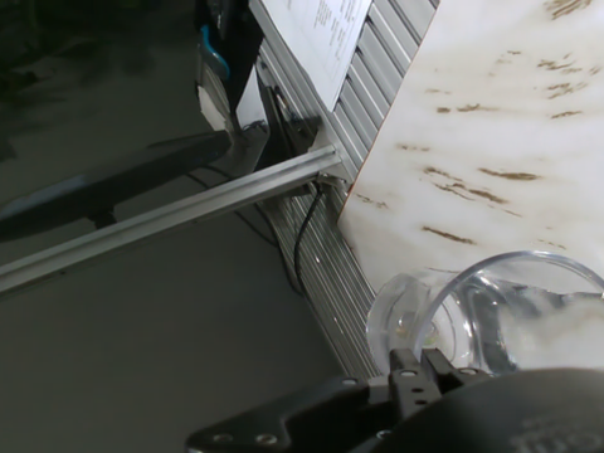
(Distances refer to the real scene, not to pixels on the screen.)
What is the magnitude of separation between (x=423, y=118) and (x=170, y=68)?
3.731 feet

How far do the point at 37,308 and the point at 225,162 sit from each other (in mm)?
500

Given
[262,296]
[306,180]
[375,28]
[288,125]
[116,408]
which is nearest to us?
[375,28]

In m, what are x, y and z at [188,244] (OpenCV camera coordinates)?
(-0.253, 0.041, 1.278)

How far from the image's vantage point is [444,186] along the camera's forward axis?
22.84 inches

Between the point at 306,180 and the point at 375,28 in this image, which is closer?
the point at 375,28

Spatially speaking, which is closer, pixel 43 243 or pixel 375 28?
pixel 375 28

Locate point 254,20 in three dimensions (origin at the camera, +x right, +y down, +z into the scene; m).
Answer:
(-0.070, -0.308, 0.859)

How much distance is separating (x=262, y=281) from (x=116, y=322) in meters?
0.31

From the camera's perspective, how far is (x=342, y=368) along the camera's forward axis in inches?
43.37

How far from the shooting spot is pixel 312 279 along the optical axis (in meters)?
1.06

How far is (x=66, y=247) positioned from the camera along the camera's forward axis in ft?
2.20

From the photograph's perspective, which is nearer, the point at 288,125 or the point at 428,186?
the point at 428,186

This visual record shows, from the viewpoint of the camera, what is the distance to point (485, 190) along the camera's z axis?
527 mm

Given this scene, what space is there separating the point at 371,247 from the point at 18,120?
1.02 meters

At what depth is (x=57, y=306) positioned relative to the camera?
1202 mm

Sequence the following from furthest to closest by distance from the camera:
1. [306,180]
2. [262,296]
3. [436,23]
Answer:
[262,296] > [306,180] > [436,23]

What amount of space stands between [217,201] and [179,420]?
60.2 centimetres

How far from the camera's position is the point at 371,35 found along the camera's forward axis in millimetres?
605

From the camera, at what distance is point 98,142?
1.44 meters

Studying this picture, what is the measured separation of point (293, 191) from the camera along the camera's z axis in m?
0.96

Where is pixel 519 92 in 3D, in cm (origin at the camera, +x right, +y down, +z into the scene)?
(17.2, -10.6, 44.7)

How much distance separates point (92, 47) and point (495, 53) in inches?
50.39
